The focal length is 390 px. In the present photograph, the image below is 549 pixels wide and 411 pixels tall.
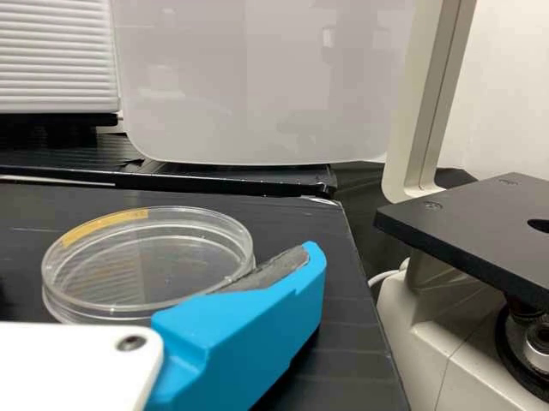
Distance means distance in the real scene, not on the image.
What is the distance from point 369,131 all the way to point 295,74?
0.325 feet

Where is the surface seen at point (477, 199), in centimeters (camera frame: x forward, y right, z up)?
(26.6, 13.9, 0.3)

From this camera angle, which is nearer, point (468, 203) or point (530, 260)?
point (530, 260)

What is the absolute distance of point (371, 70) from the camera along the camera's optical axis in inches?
14.51

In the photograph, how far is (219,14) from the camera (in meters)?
0.320

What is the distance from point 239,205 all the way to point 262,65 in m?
0.138

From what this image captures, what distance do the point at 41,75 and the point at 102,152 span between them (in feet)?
0.318

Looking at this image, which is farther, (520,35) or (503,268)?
(520,35)

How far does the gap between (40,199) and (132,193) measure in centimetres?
6.3

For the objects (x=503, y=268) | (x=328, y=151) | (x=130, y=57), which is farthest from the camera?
(x=328, y=151)

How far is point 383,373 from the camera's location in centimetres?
14.0

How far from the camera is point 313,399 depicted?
12.8cm

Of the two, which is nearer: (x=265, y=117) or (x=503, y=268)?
(x=503, y=268)

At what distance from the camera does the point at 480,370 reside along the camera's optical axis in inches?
9.42

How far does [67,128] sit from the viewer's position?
0.463 meters

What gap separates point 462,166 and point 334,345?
3.349 feet

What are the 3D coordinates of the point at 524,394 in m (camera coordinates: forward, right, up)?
(0.220, 0.143, -0.109)

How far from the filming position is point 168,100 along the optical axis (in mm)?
343

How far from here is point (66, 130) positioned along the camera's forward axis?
46.4cm

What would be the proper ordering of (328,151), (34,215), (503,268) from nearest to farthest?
(503,268)
(34,215)
(328,151)

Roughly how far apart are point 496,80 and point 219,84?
81.2 centimetres

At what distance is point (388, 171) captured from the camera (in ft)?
1.039

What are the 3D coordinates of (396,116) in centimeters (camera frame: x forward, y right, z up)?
(29.9, 9.4, 6.9)
